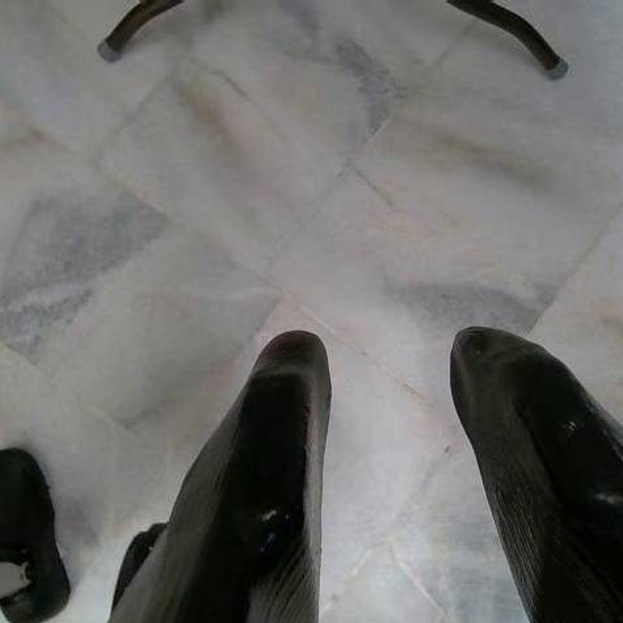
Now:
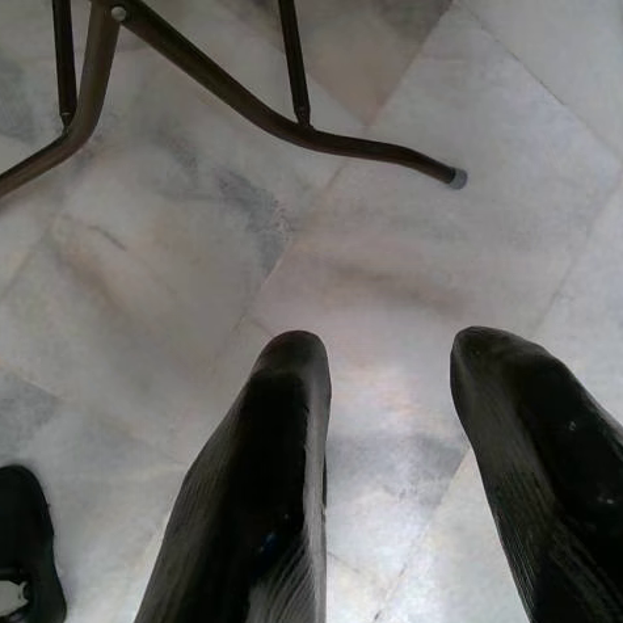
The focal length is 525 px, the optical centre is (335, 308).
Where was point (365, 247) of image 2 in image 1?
[465, 120]
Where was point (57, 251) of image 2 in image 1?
[180, 88]
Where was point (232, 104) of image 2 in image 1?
out of view
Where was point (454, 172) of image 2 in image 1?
[557, 60]
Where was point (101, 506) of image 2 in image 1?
[199, 318]
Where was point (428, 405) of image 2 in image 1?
[512, 267]
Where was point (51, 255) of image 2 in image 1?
[175, 91]
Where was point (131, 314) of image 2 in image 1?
[244, 151]
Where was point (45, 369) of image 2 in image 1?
[159, 190]
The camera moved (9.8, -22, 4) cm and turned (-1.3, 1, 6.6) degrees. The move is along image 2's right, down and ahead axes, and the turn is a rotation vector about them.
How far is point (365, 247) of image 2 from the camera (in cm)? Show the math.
Match in image 1: (465, 120)
Lens distortion: small
Without the rotation = (465, 120) rotated by (1.3, -1, -6.6) degrees = (433, 94)
Shift in y = 94 − 247 = -153 px
Pixels from centre = 94 − 308 = -214 px
Depth = (focal length × move down − pixels from centre × move ahead) / shift = (525 × (-22) − (-214) × 4) / (-153) = (-11550 − (-856)) / (-153) = -10694 / (-153) = 69.9 cm
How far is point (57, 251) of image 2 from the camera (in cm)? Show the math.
Match in image 1: (180, 88)
Lens distortion: small
Without the rotation = (180, 88) rotated by (1.3, -1, -6.6) degrees = (143, 93)
Shift in y = 93 − 251 = -158 px
Pixels from centre = 93 − 308 = -215 px
Depth = (focal length × move down − pixels from centre × move ahead) / shift = (525 × (-22) − (-215) × 4) / (-158) = (-11550 − (-860)) / (-158) = -10690 / (-158) = 67.7 cm
